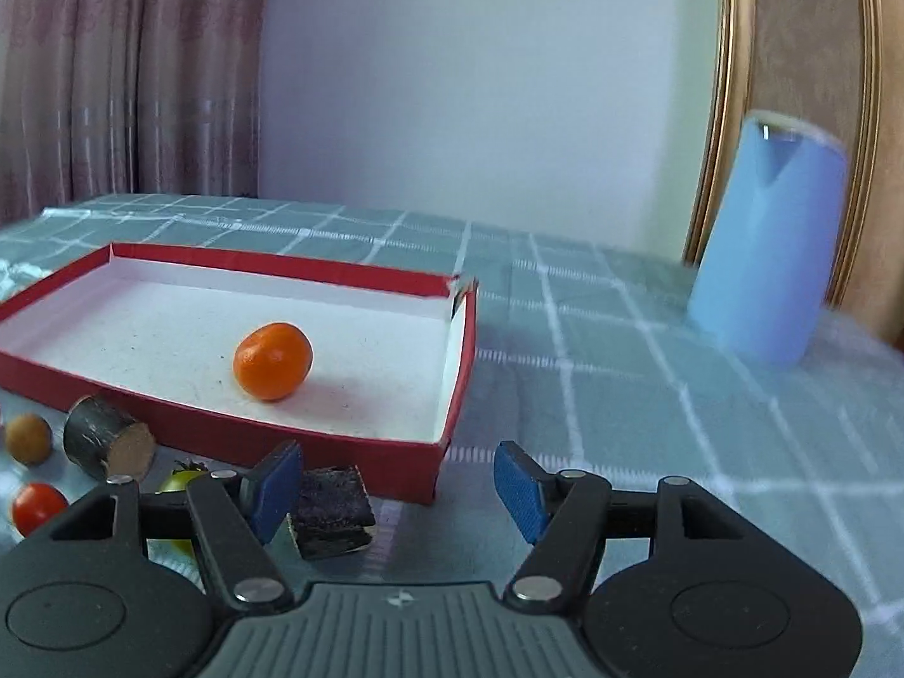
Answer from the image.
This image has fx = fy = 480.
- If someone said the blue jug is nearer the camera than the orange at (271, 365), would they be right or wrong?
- Wrong
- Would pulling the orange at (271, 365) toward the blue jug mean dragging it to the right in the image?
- Yes
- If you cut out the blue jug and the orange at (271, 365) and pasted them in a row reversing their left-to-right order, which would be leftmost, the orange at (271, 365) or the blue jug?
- The blue jug
